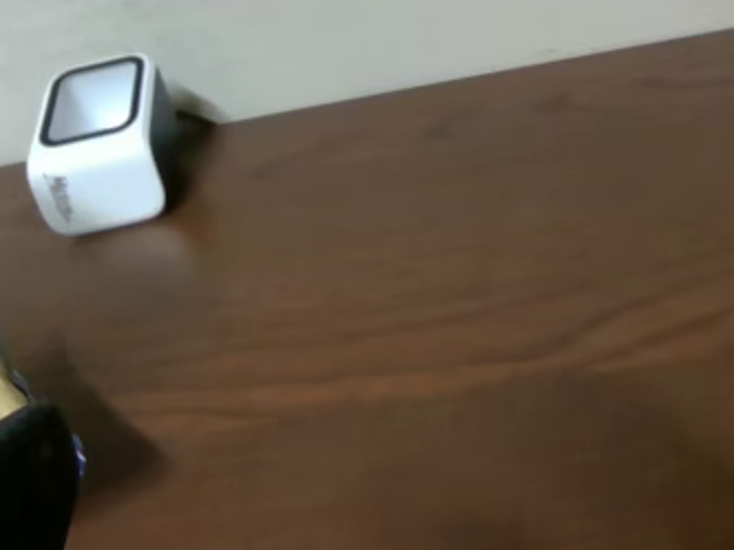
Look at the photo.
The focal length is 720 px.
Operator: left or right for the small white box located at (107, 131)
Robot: left
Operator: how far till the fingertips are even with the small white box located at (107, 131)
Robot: 376 mm
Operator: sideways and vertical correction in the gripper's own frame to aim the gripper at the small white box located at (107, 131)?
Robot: left: 207 mm, down: 95 mm
